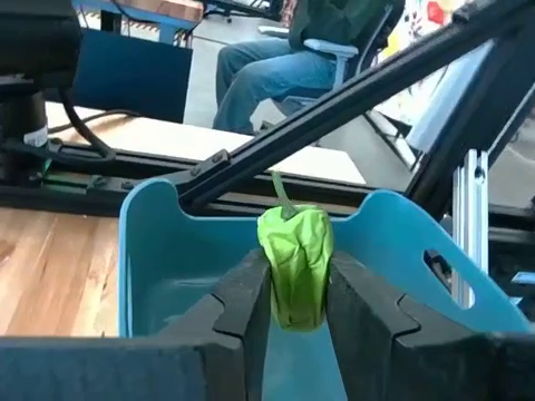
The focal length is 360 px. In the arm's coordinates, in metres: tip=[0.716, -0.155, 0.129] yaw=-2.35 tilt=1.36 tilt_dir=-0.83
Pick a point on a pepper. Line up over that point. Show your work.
Pepper: at (295, 265)
Where the gripper would land: (300, 266)
Offset right in the image ≈ -0.004 m
Offset up in the image ≈ -0.010 m
Image right, in the arm's axes = (cos(yaw), sin(yaw)) = (cos(-2.35), sin(-2.35)) = (-0.703, -0.711)
Image up, in the arm's axes = (-sin(yaw), cos(yaw)) = (0.711, -0.703)
Move = offset right × image right + offset up × image up = -0.004 × (-0.703, -0.711) + (-0.010) × (0.711, -0.703) = (-0.004, 0.010) m
New position = tip + move = (0.716, -0.155) + (-0.004, 0.010) = (0.712, -0.145) m
Distance to move = √((-0.004)² + 0.010²) = 0.011 m
Lined up before the move (within 0.02 m)? 0.011 < 0.02, so yes
